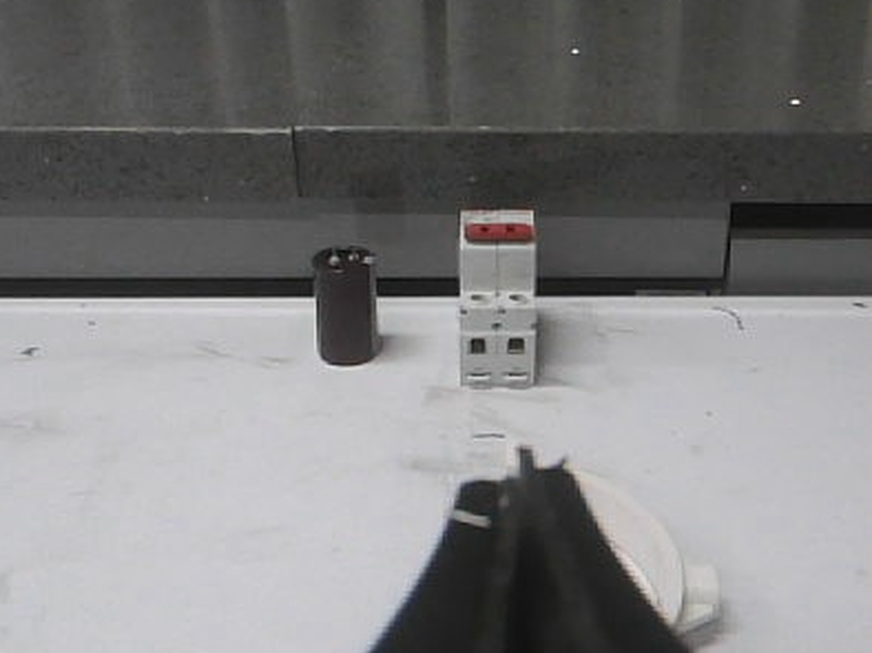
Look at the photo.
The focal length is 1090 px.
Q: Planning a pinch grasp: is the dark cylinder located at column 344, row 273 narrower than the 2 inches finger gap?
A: Yes
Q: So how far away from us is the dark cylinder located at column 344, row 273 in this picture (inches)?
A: Approx. 20 inches
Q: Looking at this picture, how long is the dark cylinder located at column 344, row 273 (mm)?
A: Approx. 56 millimeters
